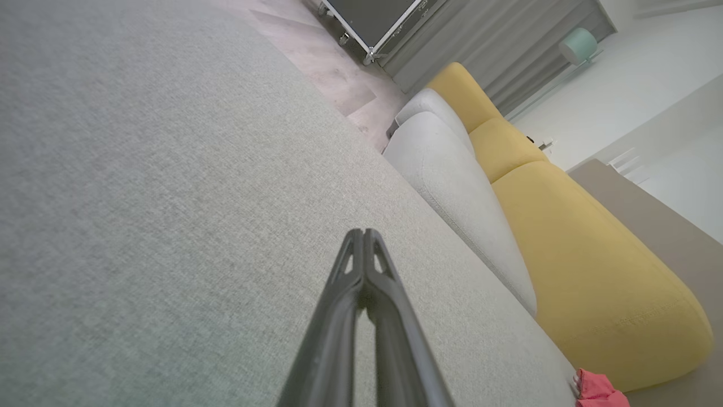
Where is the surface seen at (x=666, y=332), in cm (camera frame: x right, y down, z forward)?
(74.4, 28.6, 62.6)

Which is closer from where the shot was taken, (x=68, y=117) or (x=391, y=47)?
(x=68, y=117)

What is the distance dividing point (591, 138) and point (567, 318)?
1.607m

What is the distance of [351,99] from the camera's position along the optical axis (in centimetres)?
173.2

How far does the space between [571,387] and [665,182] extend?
1739mm

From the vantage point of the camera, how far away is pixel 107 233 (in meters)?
0.120

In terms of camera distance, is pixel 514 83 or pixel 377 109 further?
pixel 514 83

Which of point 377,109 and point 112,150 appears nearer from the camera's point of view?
point 112,150

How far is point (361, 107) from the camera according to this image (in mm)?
1789

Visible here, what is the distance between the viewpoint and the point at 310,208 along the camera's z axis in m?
0.218

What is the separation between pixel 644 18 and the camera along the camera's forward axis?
8.035ft

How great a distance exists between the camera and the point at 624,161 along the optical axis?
5.024 feet

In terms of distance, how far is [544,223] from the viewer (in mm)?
1087

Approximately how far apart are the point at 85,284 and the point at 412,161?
75.1cm

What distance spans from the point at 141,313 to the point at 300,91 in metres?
0.306

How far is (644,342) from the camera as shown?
646mm

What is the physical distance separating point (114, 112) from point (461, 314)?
0.325 meters

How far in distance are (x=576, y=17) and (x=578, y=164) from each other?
2227 mm

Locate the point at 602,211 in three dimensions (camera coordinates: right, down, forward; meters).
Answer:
(0.886, -0.013, 0.985)

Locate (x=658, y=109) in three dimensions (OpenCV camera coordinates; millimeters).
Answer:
(1706, -605, 1487)

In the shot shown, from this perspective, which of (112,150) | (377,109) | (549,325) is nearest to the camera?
(112,150)

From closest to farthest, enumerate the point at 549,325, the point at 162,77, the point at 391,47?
the point at 162,77, the point at 549,325, the point at 391,47

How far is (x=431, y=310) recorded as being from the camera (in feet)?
0.841
